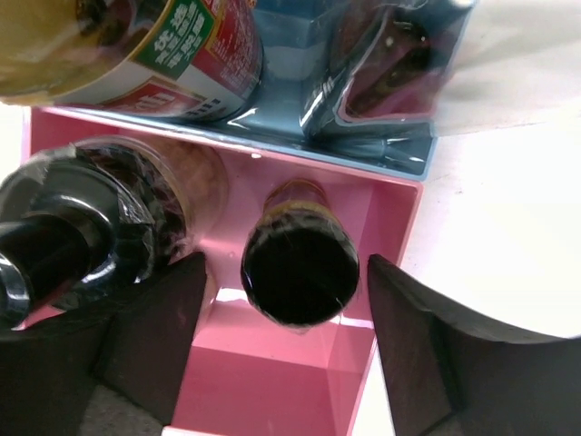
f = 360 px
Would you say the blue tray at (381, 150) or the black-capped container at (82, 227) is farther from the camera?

the blue tray

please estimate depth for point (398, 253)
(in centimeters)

16.1 cm

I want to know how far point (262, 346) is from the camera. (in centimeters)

24.7 cm

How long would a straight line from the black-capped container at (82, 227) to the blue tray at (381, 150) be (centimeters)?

14.5 cm

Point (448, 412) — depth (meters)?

0.070 m

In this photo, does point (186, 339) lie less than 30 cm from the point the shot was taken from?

yes

